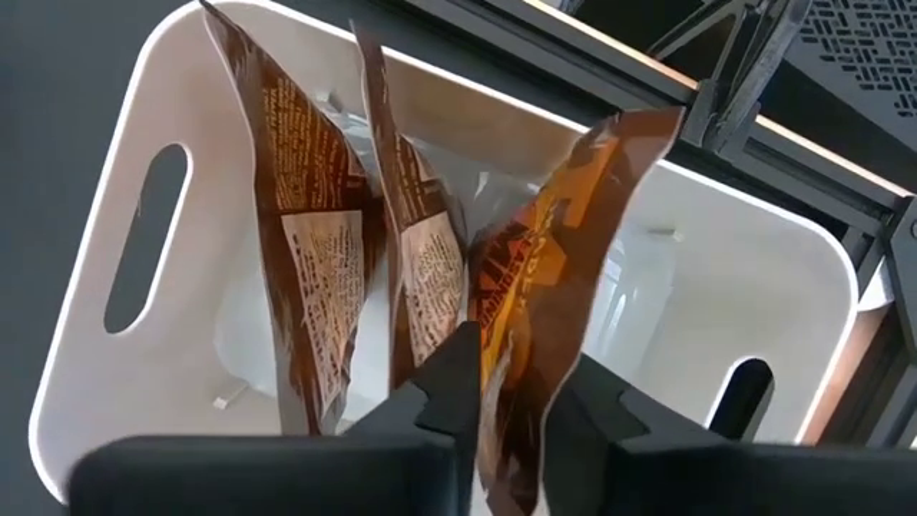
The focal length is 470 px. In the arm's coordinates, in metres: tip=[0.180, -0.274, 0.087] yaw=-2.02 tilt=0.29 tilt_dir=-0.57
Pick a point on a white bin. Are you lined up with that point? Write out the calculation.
White bin: at (762, 300)
Going straight down, the gripper lands at: (480, 290)
Offset right in the picture ≈ 0.090 m
Offset up in the picture ≈ 0.002 m
Picture right, in the arm's axes = (cos(yaw), sin(yaw)) = (cos(-2.02), sin(-2.02)) = (-0.434, -0.901)
Picture up, in the arm's axes = (-sin(yaw), cos(yaw)) = (0.901, -0.434)
Move = offset right × picture right + offset up × picture up = 0.090 × (-0.434, -0.901) + 0.002 × (0.901, -0.434) = (-0.037, -0.082) m
Goal = tip + move = (0.180, -0.274) + (-0.037, -0.082) = (0.143, -0.356) m
Distance to move = √((-0.037)² + (-0.082)²) = 0.090 m
Lined up (within 0.02 m)? 0.090 ≥ 0.02, so no
